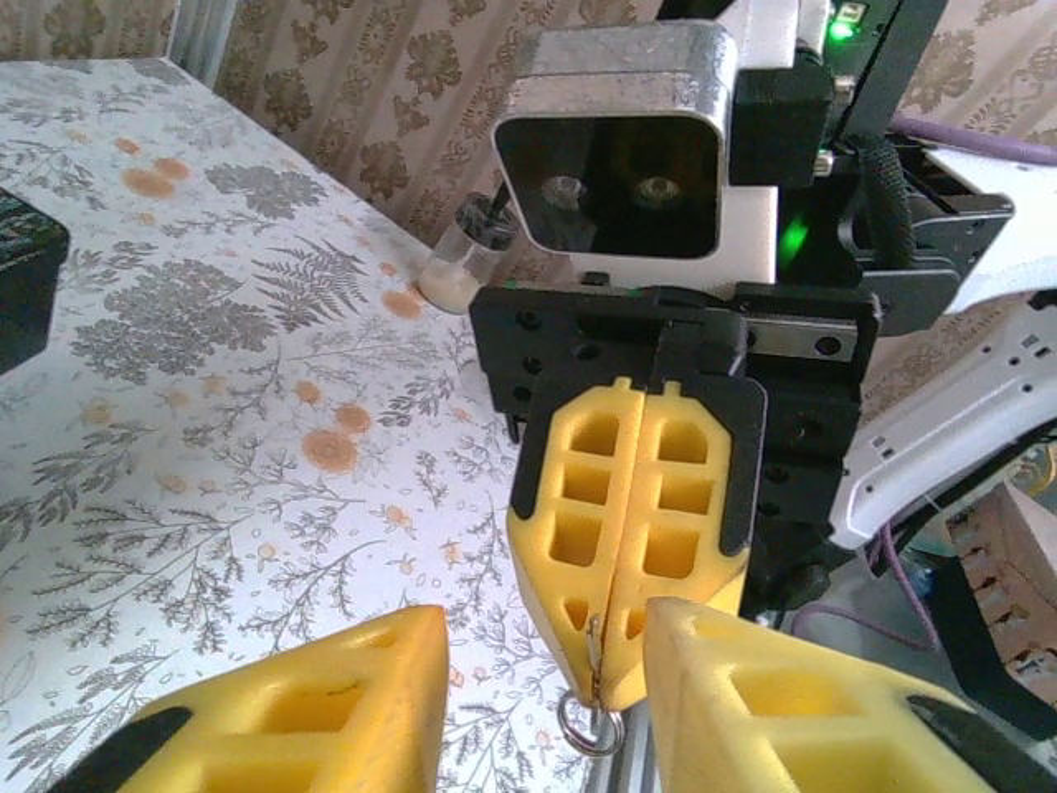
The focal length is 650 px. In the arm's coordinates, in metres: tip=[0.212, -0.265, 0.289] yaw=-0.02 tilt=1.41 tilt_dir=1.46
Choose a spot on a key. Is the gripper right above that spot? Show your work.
Key: at (595, 643)
Where the gripper would land: below the picture
Error right in the picture ≈ 0.022 m
Error up in the picture ≈ 0.015 m
Picture right, in the arm's axes = (cos(yaw), sin(yaw)) = (cos(-0.02), sin(-0.02)) = (1.000, -0.020)
Picture up, in the arm's axes = (-sin(yaw), cos(yaw)) = (0.020, 1.000)
Move = error right * picture right + error up * picture up = 0.022 * (1.000, -0.020) + 0.015 * (0.020, 1.000) = (0.022, 0.015) m
Target = tip + move = (0.212, -0.265) + (0.022, 0.015) = (0.234, -0.250) m
Length of the move = sqrt(0.022^2 + 0.015^2) = 0.027 m
Lined up (within 0.02 m)? 0.027 >= 0.02, so no
